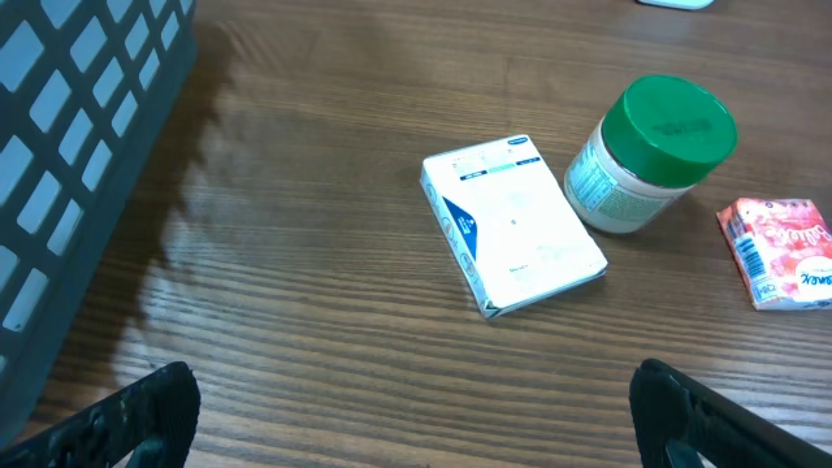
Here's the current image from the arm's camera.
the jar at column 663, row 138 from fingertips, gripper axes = 0.133 meters right; 0.019 meters up; 0.155 meters forward
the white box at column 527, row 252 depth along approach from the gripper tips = 0.152 meters
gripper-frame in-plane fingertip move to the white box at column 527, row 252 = 0.067 meters right; 0.049 meters down
